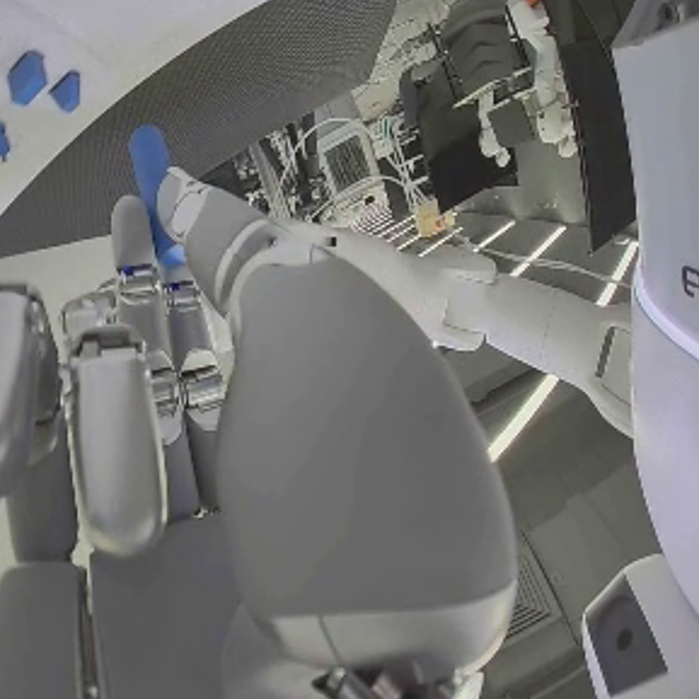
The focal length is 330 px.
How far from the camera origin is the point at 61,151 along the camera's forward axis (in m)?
0.188

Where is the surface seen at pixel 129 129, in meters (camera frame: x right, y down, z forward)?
(-0.213, -0.180, 0.244)

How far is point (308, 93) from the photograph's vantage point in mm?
436

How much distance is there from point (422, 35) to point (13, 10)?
222.7 cm

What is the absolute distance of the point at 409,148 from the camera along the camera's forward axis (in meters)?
3.093

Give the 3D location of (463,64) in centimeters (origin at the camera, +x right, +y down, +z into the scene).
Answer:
(62.5, -106.8, 134.0)

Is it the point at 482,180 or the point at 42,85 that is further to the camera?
the point at 482,180

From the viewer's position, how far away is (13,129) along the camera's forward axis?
11.9cm

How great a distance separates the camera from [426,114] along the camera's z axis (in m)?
2.355

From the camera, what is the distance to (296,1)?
0.211 m

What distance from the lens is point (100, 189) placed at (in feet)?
1.054

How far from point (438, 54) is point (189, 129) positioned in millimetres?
2003

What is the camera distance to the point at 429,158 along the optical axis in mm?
2500

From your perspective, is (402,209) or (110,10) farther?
(402,209)

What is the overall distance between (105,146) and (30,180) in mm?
84

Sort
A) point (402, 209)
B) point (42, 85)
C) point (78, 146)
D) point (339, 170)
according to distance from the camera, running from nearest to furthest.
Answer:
point (42, 85) → point (78, 146) → point (339, 170) → point (402, 209)

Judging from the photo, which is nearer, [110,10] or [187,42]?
[110,10]

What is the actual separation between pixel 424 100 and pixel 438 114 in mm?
163

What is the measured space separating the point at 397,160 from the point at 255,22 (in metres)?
3.283

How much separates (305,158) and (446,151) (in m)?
2.257

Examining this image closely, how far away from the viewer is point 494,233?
11.279 ft

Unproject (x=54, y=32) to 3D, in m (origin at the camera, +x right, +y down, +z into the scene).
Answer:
(-0.145, -0.137, 0.088)

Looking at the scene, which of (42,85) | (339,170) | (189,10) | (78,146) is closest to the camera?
(42,85)
